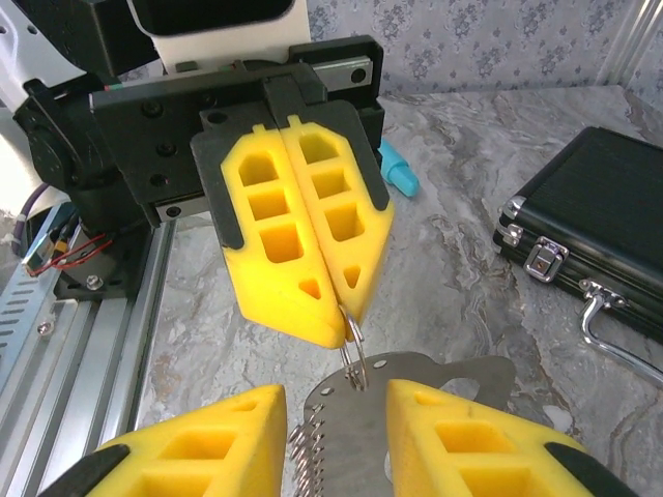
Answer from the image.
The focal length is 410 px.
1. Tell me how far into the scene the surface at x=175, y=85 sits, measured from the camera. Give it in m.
~0.124 m
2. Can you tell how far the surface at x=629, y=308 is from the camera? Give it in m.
~0.318 m
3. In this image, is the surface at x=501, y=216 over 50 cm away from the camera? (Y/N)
N
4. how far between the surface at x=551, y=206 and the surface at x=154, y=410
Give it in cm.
~35.4 cm
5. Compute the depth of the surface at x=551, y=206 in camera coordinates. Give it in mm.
~347 mm
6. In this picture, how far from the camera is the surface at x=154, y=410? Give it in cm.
~28.2 cm
